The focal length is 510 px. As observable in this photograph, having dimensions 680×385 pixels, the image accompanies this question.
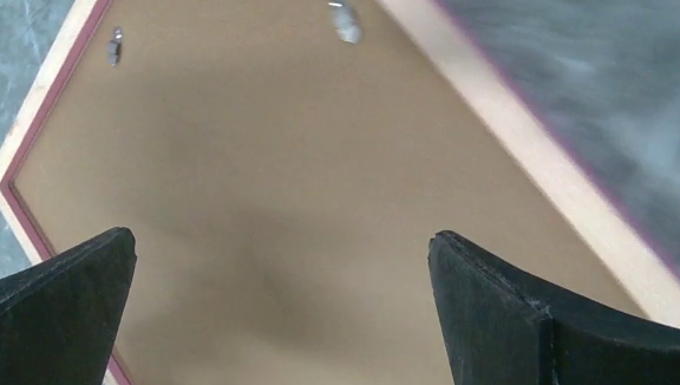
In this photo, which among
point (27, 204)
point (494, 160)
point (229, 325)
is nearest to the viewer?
point (494, 160)

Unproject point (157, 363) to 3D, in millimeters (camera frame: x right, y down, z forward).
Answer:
(-127, 119, 351)

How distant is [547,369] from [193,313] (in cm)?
27.9

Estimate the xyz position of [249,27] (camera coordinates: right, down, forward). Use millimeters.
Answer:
(-47, -85, 259)

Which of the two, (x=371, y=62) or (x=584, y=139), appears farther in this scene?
(x=371, y=62)

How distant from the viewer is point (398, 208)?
0.808 ft

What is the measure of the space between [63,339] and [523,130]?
176 mm

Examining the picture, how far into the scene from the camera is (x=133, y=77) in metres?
0.302

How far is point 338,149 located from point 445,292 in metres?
0.129

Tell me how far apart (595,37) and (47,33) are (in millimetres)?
336

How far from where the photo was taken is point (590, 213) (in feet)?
0.666

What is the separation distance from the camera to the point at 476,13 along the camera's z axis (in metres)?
0.212

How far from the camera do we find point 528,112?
206mm

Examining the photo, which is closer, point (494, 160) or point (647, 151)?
point (647, 151)

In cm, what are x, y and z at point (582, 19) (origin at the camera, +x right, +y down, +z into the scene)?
(9.1, -6.5, 19.6)

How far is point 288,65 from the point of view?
25.4 cm

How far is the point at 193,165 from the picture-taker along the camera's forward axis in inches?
11.68

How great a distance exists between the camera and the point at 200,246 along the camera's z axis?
0.309m

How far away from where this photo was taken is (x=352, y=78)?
240 mm

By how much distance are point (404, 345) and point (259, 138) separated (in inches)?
5.13

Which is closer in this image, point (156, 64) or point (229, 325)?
point (156, 64)

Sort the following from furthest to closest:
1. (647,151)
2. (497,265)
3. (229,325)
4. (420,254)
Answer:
(229,325) > (420,254) > (647,151) > (497,265)

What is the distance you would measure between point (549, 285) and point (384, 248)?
156 mm
